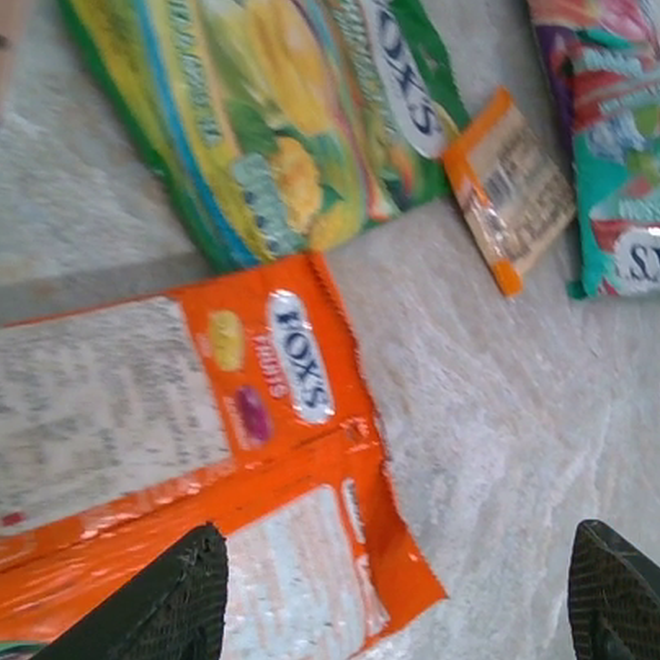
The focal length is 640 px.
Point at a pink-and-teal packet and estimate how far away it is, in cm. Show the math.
Position in the image: (631, 138)
Opposite edges: (645, 70), (648, 294)
Span in pixels = √((648 − 645)² + (294 − 70)²) = 224 px
True span ≈ 12.6 cm
Depth = focal length × true span / span in pixels = 640 × 12.6 / 224 = 36.0 cm
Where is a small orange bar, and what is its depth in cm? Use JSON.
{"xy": [510, 187], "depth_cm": 30.7}
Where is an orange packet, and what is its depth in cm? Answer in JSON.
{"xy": [115, 432], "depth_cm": 16.1}
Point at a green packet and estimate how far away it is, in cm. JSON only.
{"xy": [262, 90], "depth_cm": 21.1}
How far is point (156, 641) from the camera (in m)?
0.069
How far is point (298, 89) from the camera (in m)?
0.221
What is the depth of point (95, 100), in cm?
21.0
